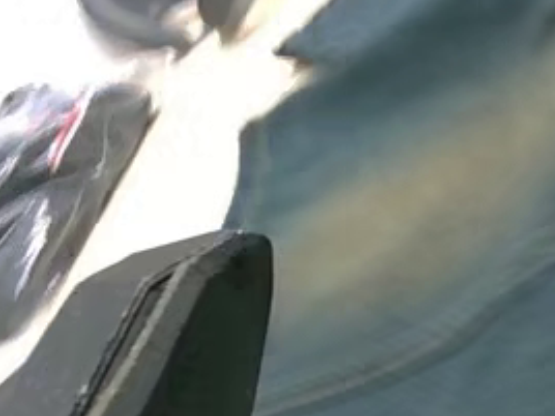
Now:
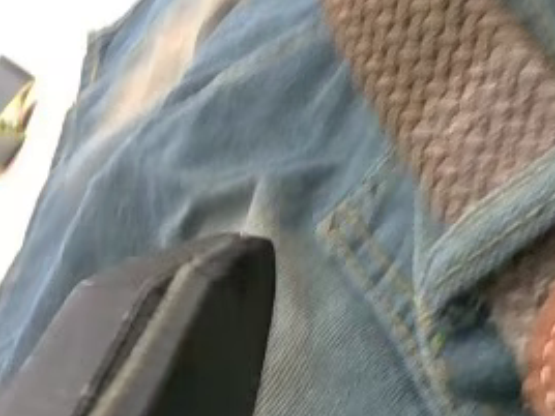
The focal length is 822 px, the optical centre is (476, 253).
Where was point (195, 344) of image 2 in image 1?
on the gripper
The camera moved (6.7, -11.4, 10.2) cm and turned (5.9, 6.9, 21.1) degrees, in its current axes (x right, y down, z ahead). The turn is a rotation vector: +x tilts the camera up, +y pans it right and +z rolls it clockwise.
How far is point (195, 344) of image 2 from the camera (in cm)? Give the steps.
In image 1: it moves with the camera, so can't triangulate
Depth: about 7.3 cm
